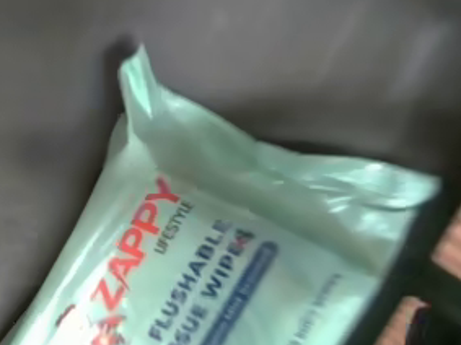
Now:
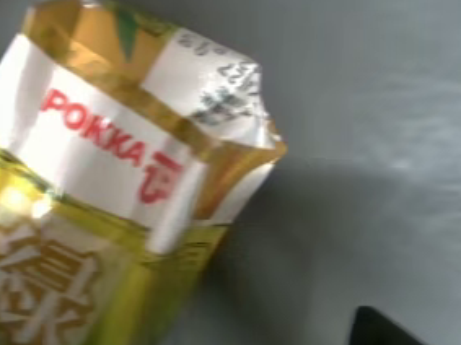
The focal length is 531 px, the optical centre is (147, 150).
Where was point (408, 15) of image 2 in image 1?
out of view
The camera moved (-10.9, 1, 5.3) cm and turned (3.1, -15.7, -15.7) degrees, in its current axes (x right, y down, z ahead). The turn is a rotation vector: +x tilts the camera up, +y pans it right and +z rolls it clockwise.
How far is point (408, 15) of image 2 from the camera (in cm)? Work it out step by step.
Match in image 1: out of view, so can't triangulate
Estimated depth ≈ 10.2 cm
